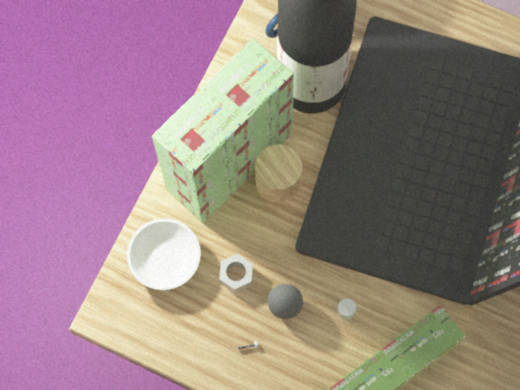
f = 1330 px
Prompt: Could you check if the laptop at (423, 167) is closer to the camera than 3.7 m? Answer in JSON.
Response: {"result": true}

Prompt: Could you check if the bowl at (163, 253) is closer to the camera than 1.1 m? Answer in JSON.
Response: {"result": false}

Prompt: Could you check if the box at (226, 129) is closer to the camera than 0.7 m? Answer in JSON.
Response: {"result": false}

Prompt: Could you check if the spot at pixel (422, 299) is closer to the camera than 0.74 m? Answer in JSON.
Response: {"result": false}

Prompt: Could you check if the cylinder at (346, 309) is closer to the camera than 0.79 m? Answer in JSON.
Response: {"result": false}

Prompt: Could you check if the spot at pixel (205, 8) is closer to the camera than 3.2 m? Answer in JSON.
Response: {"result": true}

